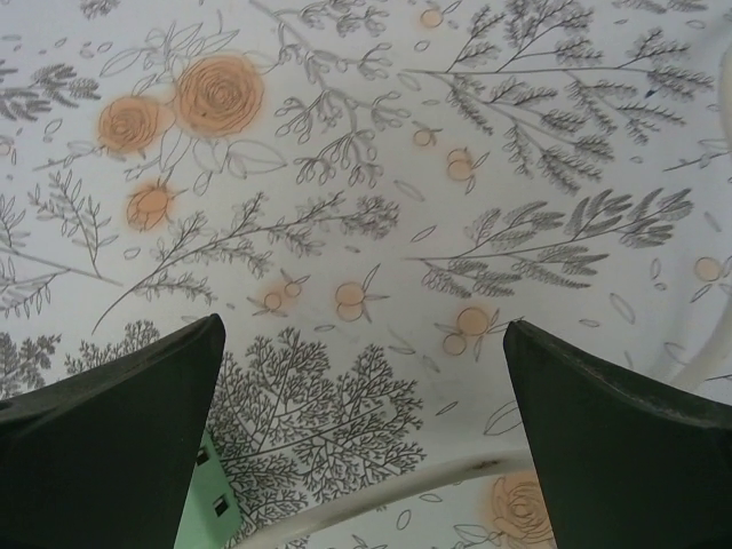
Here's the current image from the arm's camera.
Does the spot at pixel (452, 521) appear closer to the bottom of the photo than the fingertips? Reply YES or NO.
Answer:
YES.
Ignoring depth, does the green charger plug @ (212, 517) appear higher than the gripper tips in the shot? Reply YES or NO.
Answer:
NO.
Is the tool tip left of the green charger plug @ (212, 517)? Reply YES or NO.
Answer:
NO.
